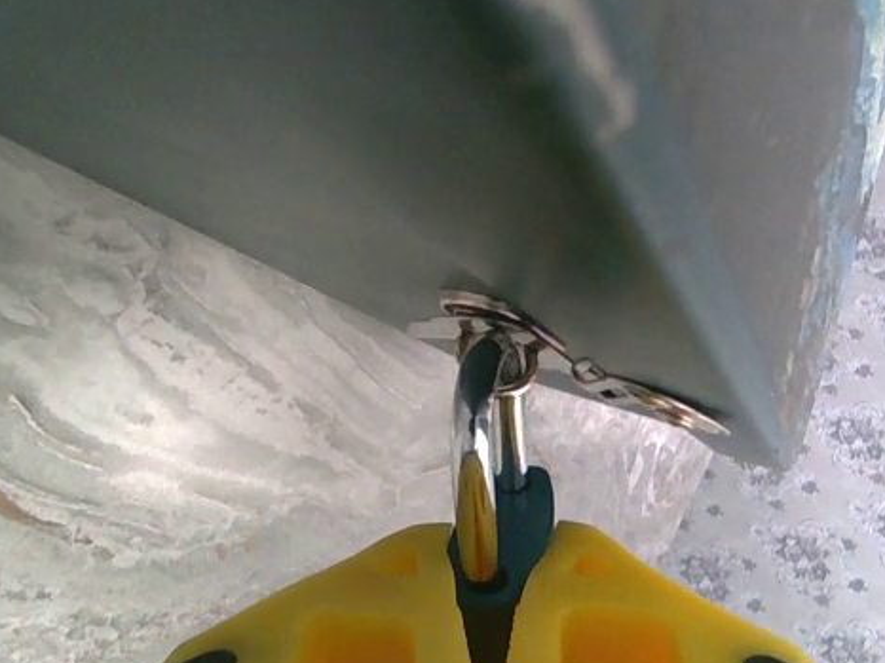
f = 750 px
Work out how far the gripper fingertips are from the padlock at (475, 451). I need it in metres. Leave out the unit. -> 0.02
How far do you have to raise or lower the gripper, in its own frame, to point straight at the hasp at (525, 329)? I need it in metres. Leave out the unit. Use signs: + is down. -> -0.03
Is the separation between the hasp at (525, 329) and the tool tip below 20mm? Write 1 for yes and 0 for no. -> 0
